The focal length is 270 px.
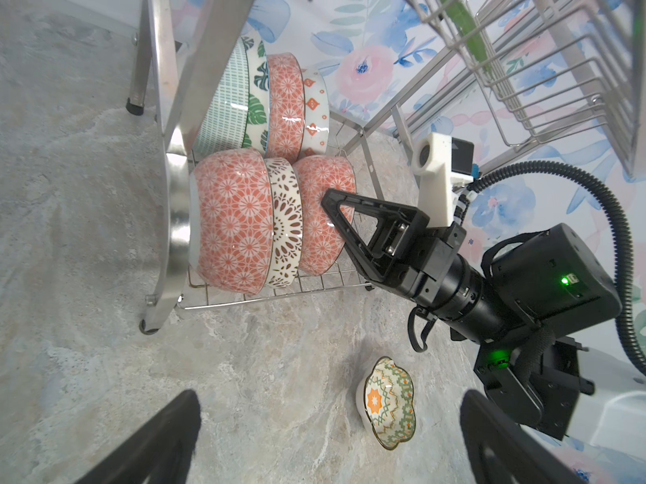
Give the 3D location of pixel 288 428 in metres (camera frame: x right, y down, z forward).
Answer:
(-0.037, 0.189, 0.291)

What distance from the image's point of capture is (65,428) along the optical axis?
199 mm

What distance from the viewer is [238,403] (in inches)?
10.71

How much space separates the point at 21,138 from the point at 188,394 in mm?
297

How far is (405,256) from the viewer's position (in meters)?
0.226

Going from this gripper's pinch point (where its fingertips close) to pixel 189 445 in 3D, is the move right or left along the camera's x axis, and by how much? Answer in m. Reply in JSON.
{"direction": "left", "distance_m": 0.044}

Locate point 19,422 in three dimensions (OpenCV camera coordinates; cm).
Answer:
(-20.4, 11.4, 18.9)

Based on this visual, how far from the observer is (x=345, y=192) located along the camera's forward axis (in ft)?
0.749

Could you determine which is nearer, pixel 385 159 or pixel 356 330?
pixel 356 330

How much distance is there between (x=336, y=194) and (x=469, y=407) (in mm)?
169

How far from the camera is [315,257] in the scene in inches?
9.22

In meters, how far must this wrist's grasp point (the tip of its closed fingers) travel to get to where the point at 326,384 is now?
0.272

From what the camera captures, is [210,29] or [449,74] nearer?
[210,29]

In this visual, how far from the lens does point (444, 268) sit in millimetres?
202

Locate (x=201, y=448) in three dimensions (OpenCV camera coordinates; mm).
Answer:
(-107, 171, 241)

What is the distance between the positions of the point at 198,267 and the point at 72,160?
0.175 m

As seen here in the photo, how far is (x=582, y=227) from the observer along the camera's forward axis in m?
0.509

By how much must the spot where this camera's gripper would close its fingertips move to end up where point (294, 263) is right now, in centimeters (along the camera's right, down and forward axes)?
(-2.6, -3.7, 12.5)

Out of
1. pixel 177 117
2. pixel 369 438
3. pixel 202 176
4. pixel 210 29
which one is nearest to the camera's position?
pixel 210 29

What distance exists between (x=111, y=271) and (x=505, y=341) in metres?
0.357

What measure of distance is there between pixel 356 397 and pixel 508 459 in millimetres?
302

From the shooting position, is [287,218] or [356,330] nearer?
[287,218]

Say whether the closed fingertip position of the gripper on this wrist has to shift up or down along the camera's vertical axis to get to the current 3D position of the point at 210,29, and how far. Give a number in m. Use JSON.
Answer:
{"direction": "up", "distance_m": 0.132}

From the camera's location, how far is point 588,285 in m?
0.178

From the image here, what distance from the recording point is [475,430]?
0.083 m

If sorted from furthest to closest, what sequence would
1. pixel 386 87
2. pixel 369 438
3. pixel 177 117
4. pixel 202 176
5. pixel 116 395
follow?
pixel 386 87 > pixel 369 438 > pixel 116 395 > pixel 202 176 > pixel 177 117

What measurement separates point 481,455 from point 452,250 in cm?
14.6
